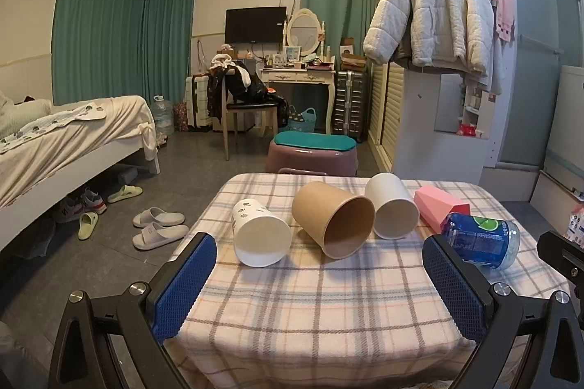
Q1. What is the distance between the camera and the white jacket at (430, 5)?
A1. I'd estimate 89.8 cm.

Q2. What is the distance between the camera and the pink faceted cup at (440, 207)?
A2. I'd estimate 34.8 cm.

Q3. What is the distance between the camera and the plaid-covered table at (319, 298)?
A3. I'd estimate 25.3 cm.

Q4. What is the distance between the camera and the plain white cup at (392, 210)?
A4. I'd estimate 34.1 cm.

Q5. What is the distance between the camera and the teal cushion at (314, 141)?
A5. I'd estimate 95.2 cm.

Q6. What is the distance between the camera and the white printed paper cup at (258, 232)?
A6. I'd estimate 28.4 cm.

